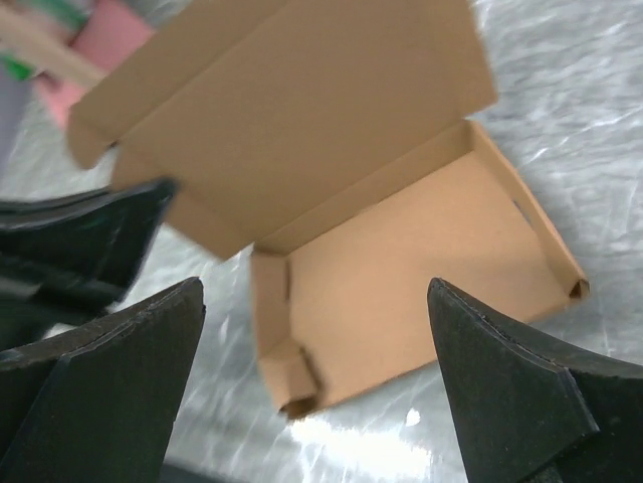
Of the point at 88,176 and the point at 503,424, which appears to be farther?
the point at 88,176

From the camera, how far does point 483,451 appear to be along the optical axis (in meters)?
0.097

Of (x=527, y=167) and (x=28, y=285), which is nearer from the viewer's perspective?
(x=28, y=285)

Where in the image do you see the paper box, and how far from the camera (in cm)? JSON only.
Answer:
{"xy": [402, 262], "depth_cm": 30.0}

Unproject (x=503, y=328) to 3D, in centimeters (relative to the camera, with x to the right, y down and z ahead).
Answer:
(4.2, 2.1, 9.5)

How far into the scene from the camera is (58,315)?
0.219 metres

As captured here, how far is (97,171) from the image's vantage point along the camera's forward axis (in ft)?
1.665

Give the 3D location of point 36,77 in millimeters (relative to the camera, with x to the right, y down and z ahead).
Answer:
(-447, -247, 597)

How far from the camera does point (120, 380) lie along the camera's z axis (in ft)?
0.298

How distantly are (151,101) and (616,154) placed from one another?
292 mm

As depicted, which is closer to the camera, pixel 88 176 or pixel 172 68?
pixel 172 68

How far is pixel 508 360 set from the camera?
0.083m

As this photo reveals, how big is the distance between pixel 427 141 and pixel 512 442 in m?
0.232

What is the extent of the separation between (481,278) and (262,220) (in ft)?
0.547

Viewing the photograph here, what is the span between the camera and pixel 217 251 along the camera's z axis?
0.314m

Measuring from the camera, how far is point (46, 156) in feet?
1.892

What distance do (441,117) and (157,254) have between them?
1.033ft

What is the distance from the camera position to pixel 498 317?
0.340 ft
